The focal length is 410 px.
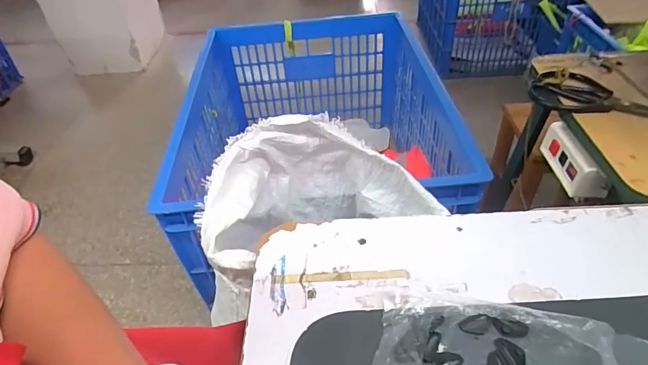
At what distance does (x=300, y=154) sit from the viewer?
0.664 meters

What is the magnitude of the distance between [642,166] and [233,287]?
1.706 ft

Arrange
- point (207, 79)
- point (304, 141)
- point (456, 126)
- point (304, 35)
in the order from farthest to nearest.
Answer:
point (304, 35) → point (207, 79) → point (456, 126) → point (304, 141)

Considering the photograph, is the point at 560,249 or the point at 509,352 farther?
the point at 560,249

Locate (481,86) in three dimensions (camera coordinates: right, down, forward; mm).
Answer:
(717, -438, 1857)

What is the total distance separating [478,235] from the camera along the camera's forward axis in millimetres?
428

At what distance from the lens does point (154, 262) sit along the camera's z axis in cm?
130.1

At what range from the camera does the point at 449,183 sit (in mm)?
736

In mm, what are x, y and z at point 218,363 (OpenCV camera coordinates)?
(-101, 171, 387)

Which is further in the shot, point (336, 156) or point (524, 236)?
point (336, 156)

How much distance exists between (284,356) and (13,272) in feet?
0.684

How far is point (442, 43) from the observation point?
2.004 metres

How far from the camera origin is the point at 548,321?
350mm

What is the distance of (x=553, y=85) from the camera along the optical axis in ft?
1.993

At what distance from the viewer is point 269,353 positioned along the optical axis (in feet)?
1.142

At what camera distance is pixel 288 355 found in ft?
1.136

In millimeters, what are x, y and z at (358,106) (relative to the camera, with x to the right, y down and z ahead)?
(131, -287, 1542)

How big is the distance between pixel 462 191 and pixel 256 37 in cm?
83.9

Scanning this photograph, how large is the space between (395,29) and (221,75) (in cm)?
55.8

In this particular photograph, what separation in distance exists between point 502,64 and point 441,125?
129.3cm

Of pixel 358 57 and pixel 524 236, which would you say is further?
pixel 358 57

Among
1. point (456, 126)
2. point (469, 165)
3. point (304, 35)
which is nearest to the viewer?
point (469, 165)

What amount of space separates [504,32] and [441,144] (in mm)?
1404
